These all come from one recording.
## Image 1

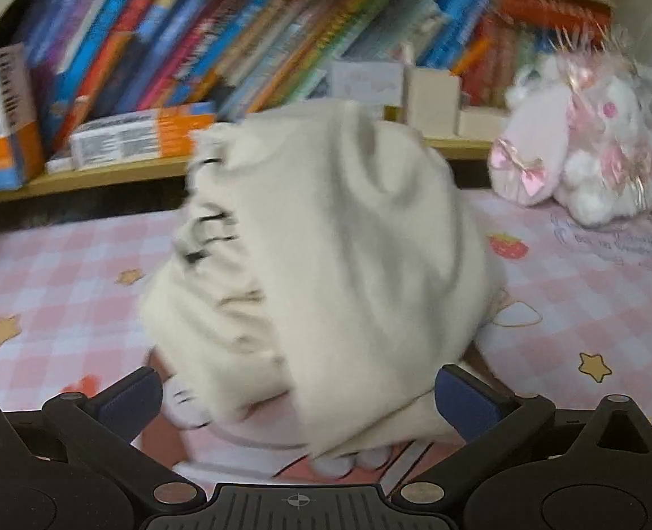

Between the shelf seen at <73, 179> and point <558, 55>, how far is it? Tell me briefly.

About 51.3cm, straight-line.

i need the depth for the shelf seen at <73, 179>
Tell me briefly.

I'd say 35.1cm.

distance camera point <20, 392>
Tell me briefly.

Looks like 18.9cm.

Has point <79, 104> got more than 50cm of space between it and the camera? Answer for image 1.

no

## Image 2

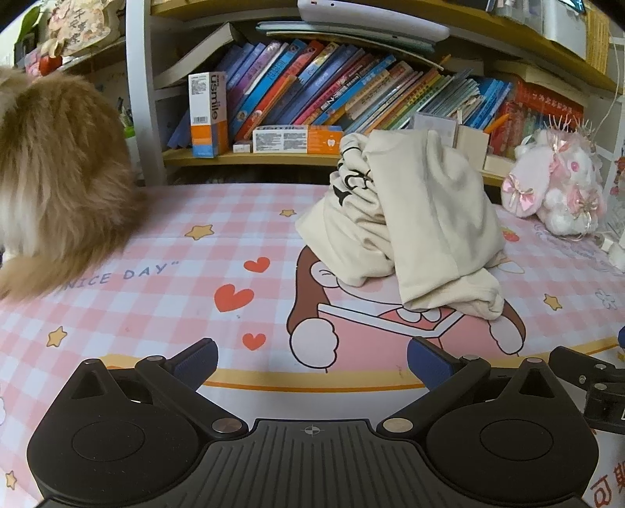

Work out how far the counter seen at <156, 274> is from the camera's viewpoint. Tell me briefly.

The camera is 25.0cm from the counter seen at <156, 274>.

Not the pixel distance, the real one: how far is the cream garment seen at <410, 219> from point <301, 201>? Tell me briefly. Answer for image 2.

Roughly 19.5cm.

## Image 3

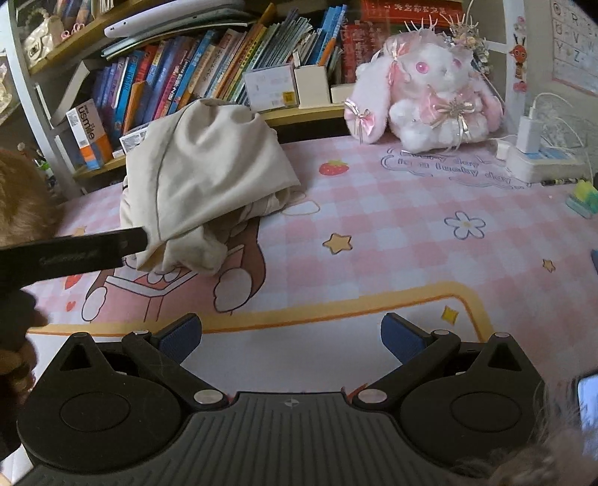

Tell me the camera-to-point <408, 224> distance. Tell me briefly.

23.9cm, roughly.

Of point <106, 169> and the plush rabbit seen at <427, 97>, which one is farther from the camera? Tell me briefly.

Point <106, 169> lies farther out.

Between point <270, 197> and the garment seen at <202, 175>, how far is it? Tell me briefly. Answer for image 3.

About 7.0cm.

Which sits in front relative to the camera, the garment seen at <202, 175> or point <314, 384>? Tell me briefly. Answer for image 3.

Point <314, 384> is in front.

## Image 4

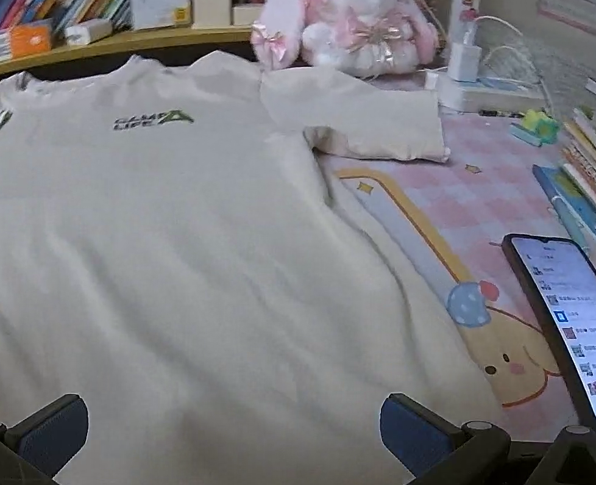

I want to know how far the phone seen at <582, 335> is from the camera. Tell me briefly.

It's about 23.4cm away.

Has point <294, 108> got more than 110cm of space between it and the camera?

no

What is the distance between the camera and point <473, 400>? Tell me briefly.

Looks like 19.8cm.

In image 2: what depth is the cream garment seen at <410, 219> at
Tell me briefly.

Approximately 21.3cm.

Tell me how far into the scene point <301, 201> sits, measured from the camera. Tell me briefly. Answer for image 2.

The depth is 37.8cm.

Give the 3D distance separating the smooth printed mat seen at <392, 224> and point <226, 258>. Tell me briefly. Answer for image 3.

Just about 15.4cm.

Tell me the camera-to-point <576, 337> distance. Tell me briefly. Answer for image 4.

Close to 23.2cm.

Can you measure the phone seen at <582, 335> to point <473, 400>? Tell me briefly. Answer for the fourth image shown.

Around 9.9cm, point to point.

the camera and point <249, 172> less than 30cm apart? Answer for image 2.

no

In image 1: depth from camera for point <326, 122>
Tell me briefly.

Looks like 22.3cm.

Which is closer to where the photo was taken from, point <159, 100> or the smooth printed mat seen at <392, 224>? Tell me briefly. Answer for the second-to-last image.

The smooth printed mat seen at <392, 224> is the nearer one.

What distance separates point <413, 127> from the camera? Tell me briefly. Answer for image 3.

30.5cm from the camera.

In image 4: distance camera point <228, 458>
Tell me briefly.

I'd estimate 16.9cm.

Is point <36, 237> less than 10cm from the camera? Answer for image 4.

no

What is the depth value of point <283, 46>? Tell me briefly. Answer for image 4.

52.8cm, roughly.

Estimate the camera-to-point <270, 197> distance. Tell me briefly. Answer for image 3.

27.1cm, roughly.

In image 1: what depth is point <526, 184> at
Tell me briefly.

Somewhere near 37.3cm.

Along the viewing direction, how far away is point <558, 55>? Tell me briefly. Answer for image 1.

The camera is 35.6cm from point <558, 55>.

